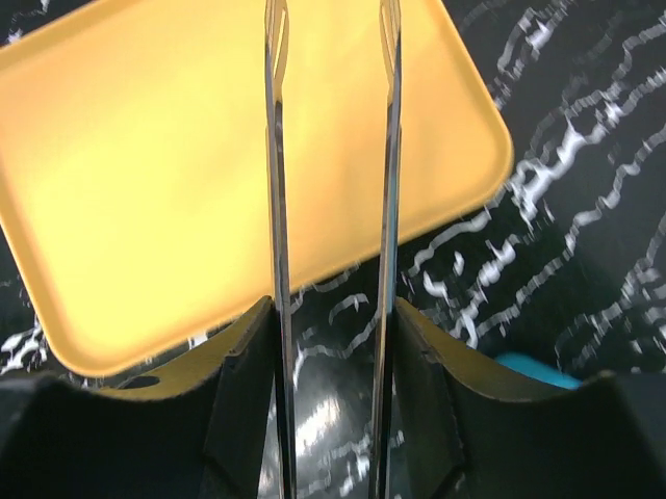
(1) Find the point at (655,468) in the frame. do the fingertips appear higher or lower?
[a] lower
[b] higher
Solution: b
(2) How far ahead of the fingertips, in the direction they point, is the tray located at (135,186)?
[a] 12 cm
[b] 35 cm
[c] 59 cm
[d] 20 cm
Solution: a
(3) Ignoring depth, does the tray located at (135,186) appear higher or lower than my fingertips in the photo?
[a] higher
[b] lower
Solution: a
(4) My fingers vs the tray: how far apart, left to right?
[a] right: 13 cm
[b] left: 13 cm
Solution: b
